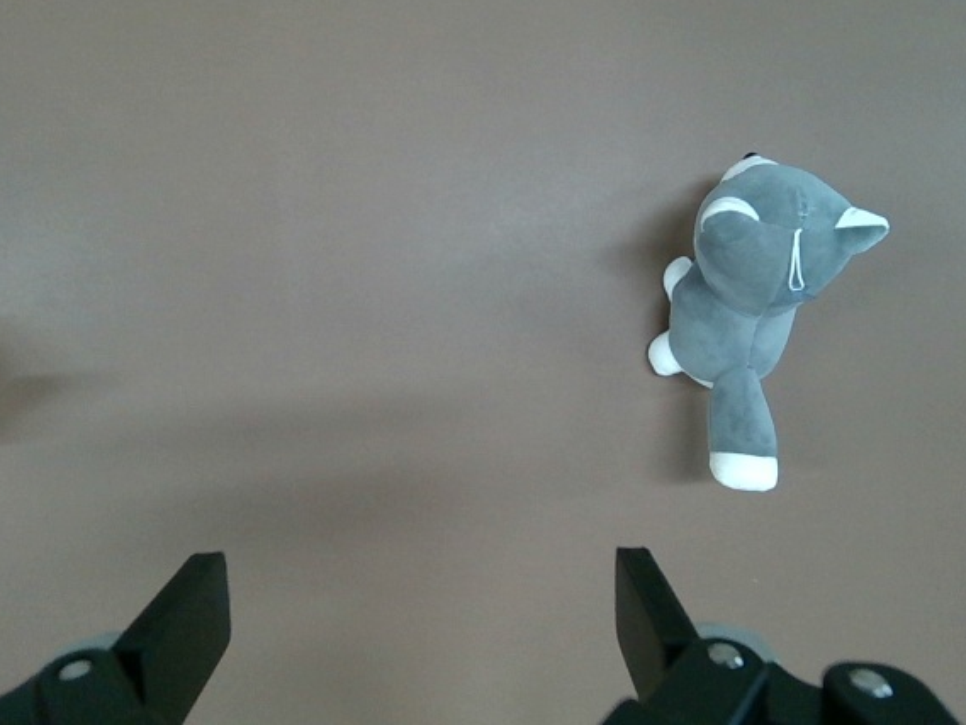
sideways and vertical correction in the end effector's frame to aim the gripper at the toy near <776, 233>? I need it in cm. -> It's 24.2 cm right and 8.6 cm up in the gripper's frame.
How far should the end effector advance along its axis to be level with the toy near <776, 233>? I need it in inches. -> That'd be 12.9 in.
